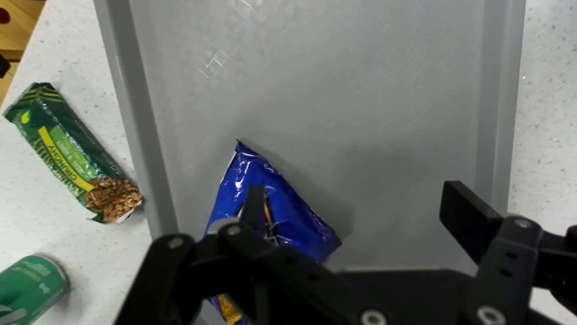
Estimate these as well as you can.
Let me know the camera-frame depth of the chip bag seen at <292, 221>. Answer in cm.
Depth: 24.7 cm.
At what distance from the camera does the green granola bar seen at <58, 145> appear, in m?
0.280 m from the camera.
